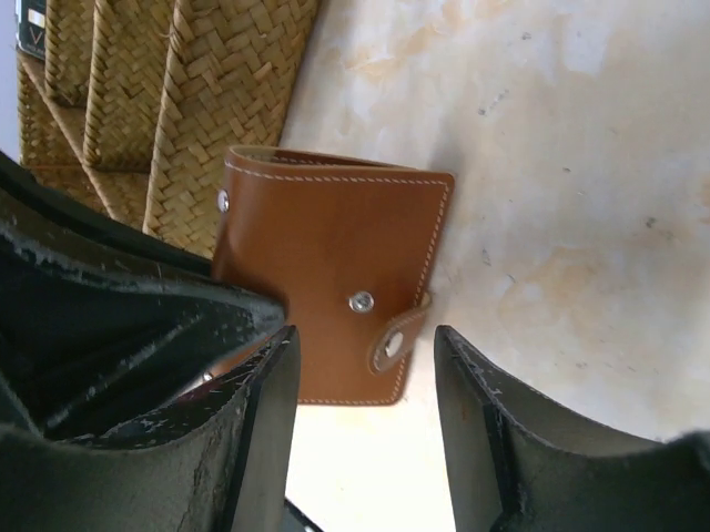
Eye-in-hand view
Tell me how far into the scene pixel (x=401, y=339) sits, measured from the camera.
Depth: 188 mm.
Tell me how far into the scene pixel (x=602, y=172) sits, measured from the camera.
Depth: 134 mm.
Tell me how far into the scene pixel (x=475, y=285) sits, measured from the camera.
Depth: 172 mm.
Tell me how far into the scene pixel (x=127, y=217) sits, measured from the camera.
Depth: 261 mm.
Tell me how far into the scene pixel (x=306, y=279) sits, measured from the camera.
Depth: 167 mm.
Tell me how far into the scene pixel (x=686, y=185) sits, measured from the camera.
Depth: 119 mm.
